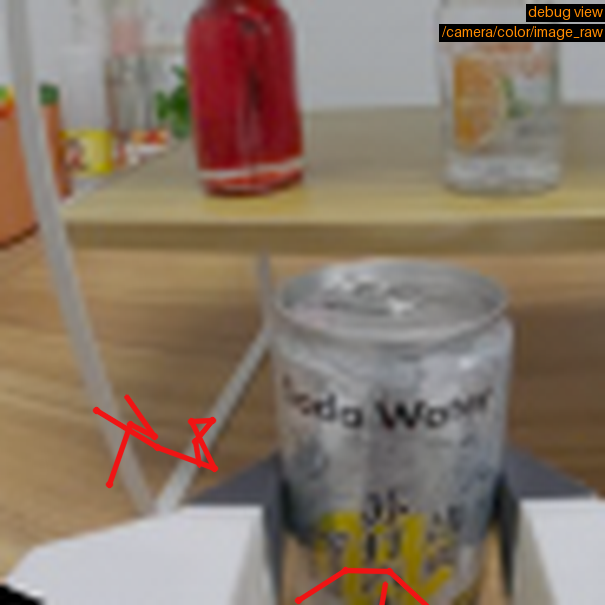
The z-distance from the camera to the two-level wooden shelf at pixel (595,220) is 6in.
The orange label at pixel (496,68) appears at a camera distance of 6in.
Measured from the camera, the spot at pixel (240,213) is 7in away.
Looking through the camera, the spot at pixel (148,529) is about 4in away.
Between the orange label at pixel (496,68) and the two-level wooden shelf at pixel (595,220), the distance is 2in.
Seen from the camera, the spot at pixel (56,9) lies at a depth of 44in.
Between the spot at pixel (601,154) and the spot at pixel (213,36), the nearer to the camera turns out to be the spot at pixel (213,36).
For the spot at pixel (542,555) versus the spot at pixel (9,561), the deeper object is the spot at pixel (9,561).
